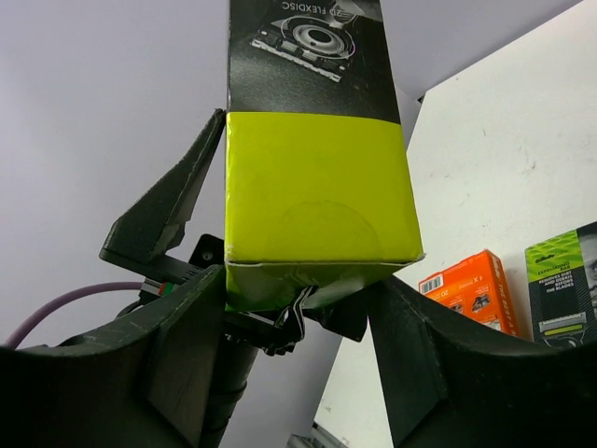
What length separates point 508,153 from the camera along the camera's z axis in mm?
513

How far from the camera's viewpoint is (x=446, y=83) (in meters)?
0.750

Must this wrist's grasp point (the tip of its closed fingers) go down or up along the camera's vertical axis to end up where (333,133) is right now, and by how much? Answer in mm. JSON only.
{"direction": "up", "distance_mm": 42}

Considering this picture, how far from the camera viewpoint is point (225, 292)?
144 millimetres

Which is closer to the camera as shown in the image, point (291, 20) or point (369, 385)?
point (291, 20)

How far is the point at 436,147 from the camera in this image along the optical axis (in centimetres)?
67.4

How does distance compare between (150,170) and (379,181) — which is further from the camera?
(150,170)

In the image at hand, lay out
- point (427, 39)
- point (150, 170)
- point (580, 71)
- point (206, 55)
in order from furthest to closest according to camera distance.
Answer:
point (427, 39) → point (206, 55) → point (150, 170) → point (580, 71)

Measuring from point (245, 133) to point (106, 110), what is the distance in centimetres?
57.1

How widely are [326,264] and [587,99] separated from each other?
0.526 m

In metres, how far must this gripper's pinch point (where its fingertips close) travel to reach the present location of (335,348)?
0.575

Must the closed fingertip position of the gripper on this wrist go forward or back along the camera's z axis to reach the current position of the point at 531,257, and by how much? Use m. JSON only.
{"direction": "forward", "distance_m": 0.200}

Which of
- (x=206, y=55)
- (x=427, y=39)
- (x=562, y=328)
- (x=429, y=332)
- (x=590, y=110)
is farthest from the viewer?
(x=427, y=39)

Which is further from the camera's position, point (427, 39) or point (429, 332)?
point (427, 39)

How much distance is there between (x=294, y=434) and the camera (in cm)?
62.8

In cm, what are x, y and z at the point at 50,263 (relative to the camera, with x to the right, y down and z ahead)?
(-34.5, 5.8, 51.1)

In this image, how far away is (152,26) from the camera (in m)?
0.610

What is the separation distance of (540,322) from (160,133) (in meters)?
0.563

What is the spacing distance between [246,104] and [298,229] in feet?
0.121

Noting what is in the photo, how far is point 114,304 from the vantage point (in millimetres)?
531

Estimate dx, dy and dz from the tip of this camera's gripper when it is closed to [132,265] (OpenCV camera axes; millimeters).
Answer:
(-71, 1, 15)

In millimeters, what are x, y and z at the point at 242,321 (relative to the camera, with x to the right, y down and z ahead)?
(-27, 48, 179)

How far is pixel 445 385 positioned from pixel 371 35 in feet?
0.324

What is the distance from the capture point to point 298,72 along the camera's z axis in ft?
0.335

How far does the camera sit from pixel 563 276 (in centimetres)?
30.8

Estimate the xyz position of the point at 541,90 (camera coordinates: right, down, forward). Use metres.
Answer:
(0.348, -0.188, 0.515)

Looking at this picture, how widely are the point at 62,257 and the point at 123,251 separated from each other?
1.439ft
